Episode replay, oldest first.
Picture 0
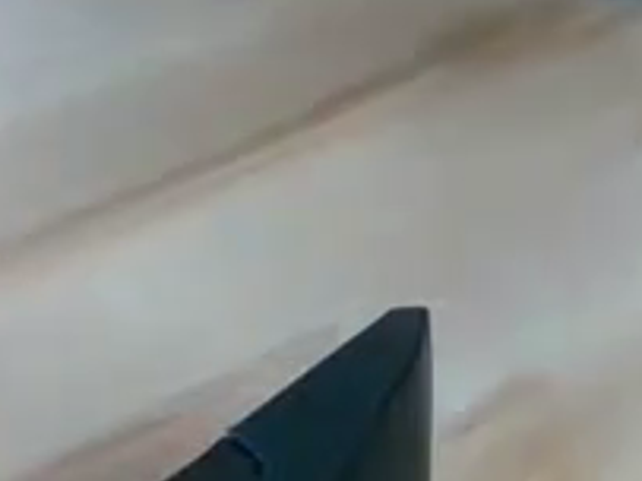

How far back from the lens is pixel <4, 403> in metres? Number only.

0.292

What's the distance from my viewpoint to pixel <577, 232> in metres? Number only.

0.342

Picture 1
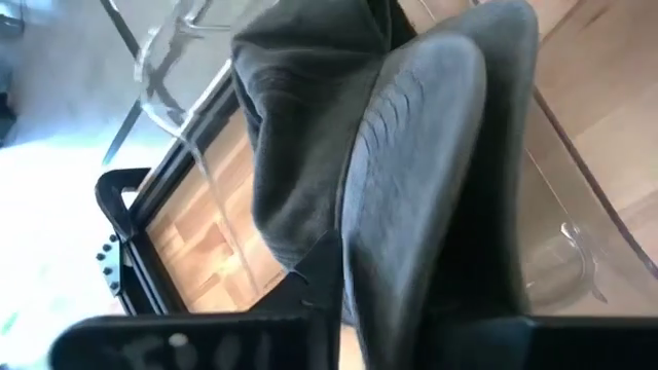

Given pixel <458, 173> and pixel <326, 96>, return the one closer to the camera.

pixel <458, 173>

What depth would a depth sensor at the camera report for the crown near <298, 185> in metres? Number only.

0.178

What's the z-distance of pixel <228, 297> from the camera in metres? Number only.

0.333

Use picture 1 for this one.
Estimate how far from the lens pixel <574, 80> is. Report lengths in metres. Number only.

0.190

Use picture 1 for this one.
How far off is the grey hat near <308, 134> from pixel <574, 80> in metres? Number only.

0.156

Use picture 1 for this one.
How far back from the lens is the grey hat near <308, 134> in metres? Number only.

0.183

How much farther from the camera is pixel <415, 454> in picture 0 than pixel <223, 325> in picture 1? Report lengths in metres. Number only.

0.058

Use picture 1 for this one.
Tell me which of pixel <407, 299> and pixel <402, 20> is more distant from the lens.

pixel <402, 20>

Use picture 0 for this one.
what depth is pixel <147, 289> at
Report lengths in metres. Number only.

0.305

